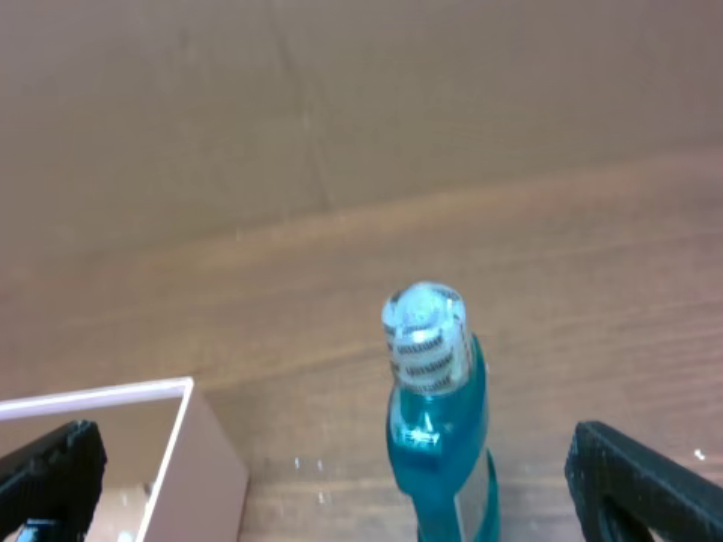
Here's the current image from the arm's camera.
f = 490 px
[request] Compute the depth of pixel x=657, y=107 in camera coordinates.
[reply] 54.9 cm
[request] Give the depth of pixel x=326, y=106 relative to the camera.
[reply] 54.6 cm
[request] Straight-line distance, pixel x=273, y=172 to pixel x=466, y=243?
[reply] 24.8 cm
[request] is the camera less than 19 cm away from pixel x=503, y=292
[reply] no
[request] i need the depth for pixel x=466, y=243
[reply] 51.0 cm
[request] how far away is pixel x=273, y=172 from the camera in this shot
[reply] 59.3 cm
